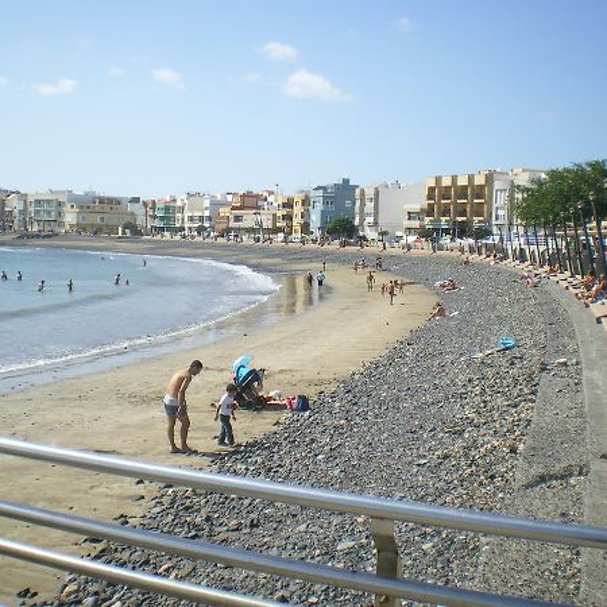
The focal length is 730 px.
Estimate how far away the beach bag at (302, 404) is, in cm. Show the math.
Opposite edges: (302, 394), (302, 412)
Actual size ≈ 30.8 cm
Size in the image = 412 - 394 = 18 px
Depth = focal length × actual size / size in the image = 730 × 30.8 / 18 = 1249.1 cm
